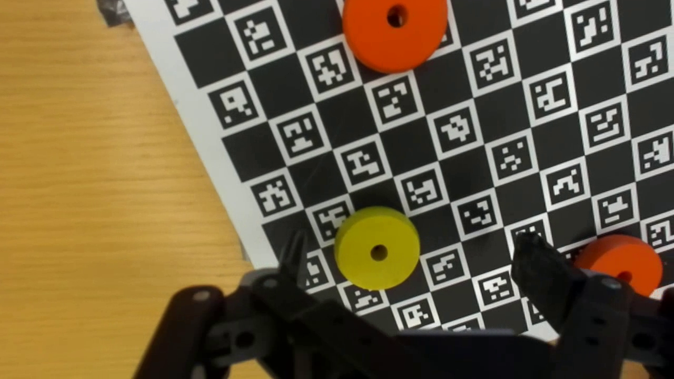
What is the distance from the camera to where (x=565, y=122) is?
6.26 inches

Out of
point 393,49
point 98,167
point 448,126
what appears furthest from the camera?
point 98,167

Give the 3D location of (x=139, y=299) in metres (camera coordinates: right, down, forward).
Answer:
(-0.104, 0.056, 0.202)

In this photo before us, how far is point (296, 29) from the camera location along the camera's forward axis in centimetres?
14.2

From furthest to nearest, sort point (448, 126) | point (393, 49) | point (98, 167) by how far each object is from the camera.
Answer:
point (98, 167)
point (448, 126)
point (393, 49)

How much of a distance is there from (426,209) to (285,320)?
9.2 centimetres

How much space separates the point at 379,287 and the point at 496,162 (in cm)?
7.3

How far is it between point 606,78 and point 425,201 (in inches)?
3.39

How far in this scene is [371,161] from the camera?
16.0 cm

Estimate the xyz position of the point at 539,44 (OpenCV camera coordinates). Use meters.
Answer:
(0.077, -0.057, 0.149)

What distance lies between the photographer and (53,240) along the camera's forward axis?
0.191 meters

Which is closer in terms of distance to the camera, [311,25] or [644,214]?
[311,25]

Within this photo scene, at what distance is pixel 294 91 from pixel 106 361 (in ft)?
0.617

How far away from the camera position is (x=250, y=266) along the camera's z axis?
19.5 cm

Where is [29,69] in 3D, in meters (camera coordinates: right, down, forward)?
(-0.129, -0.051, 0.162)

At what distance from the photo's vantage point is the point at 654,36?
0.150 m

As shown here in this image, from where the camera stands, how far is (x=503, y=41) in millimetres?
148

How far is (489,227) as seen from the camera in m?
0.173

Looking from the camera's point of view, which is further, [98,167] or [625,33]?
[98,167]

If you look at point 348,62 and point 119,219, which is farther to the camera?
point 119,219

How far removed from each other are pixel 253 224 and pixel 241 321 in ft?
0.200

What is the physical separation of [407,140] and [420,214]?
0.034m

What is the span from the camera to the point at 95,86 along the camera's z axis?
16.4 centimetres
